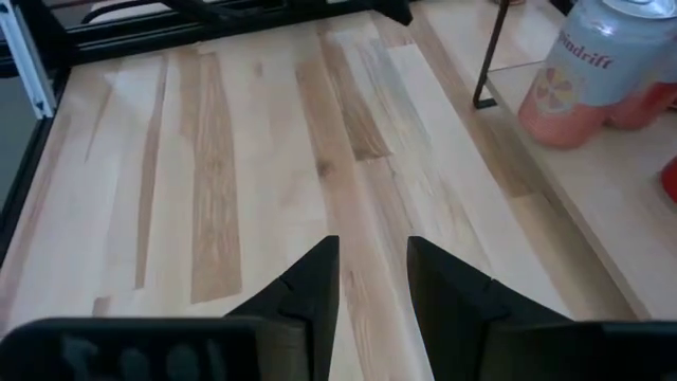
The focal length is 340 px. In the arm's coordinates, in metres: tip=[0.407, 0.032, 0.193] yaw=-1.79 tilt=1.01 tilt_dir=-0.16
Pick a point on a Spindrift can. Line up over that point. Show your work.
Spindrift can: at (617, 32)
Spot straight below the gripper: (378, 368)
Gap right in the picture ~ 0.165 m
Gap up in the picture ~ 0.166 m
Picture right, in the arm's axes = (cos(yaw), sin(yaw)) = (cos(-1.79), sin(-1.79)) = (-0.217, -0.976)
Picture up, in the arm's axes = (-sin(yaw), cos(yaw)) = (0.976, -0.217)
Move = gap right * picture right + gap up * picture up = 0.165 * (-0.217, -0.976) + 0.166 * (0.976, -0.217) = (0.126, -0.197) m
Goal = tip + move = (0.407, 0.032) + (0.126, -0.197) = (0.533, -0.165) m
Length of the move = sqrt(0.126**2 + (-0.197)**2) = 0.234 m
Lined up before moving (within 0.02 m)? 0.234 >= 0.02, so no
